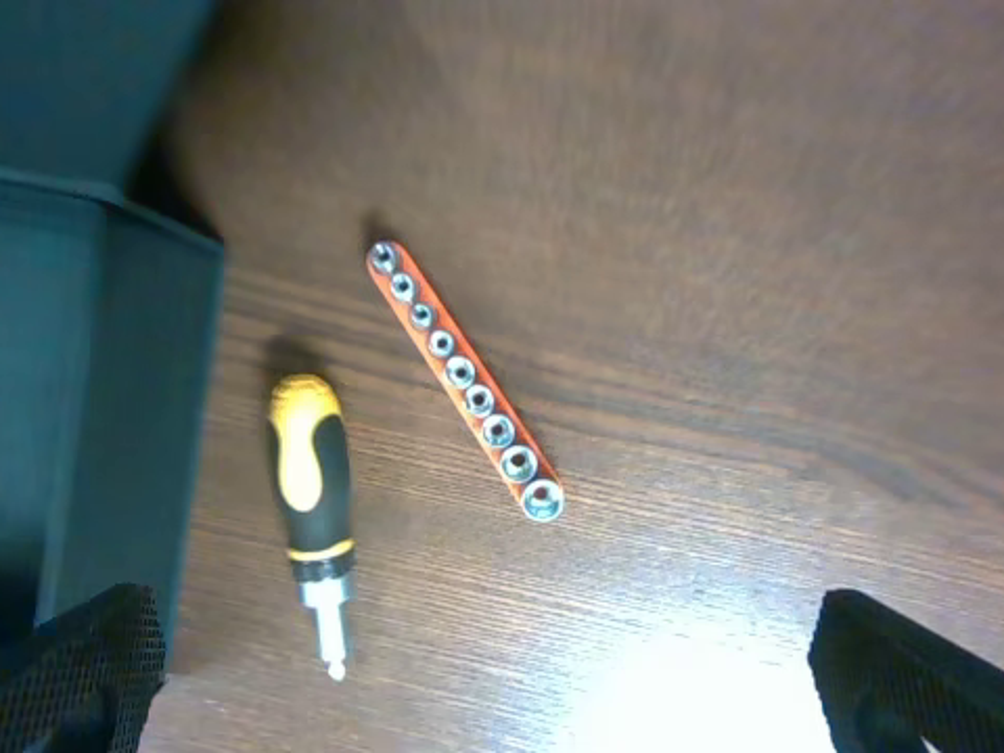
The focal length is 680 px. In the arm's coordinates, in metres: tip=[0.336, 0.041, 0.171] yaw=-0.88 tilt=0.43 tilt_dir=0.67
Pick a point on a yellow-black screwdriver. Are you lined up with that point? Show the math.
Yellow-black screwdriver: at (308, 440)
Going straight down, the gripper lands at: (483, 459)
Gap right in the image ≈ -0.061 m
Gap up in the image ≈ 0.011 m
Image right, in the arm's axes = (cos(yaw), sin(yaw)) = (cos(-0.88), sin(-0.88)) = (0.637, -0.771)
Image up, in the arm's axes = (-sin(yaw), cos(yaw)) = (0.771, 0.637)
Move = gap right × image right + gap up × image up = -0.061 × (0.637, -0.771) + 0.011 × (0.771, 0.637) = (-0.030, 0.054) m
Target = tip + move = (0.336, 0.041) + (-0.030, 0.054) = (0.306, 0.095) m
Distance to move = √((-0.030)² + 0.054²) = 0.062 m
Lined up (within 0.02 m)? 0.062 ≥ 0.02, so no
